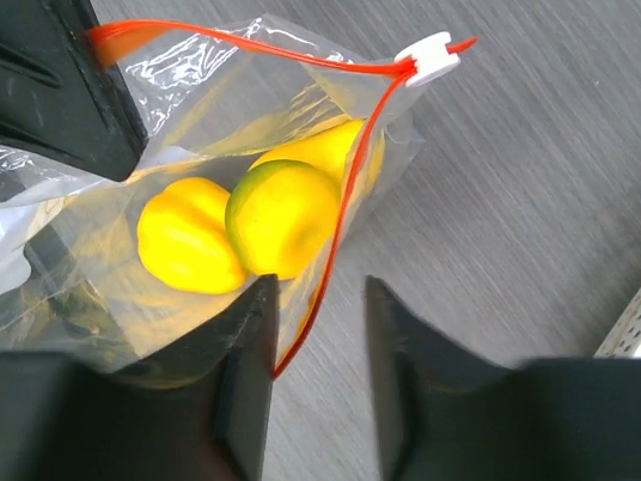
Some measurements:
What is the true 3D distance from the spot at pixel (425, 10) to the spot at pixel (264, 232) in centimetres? 23.4 cm.
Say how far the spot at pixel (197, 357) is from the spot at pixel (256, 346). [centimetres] 1.6 cm.
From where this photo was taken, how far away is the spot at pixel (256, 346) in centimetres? 9.5 cm.
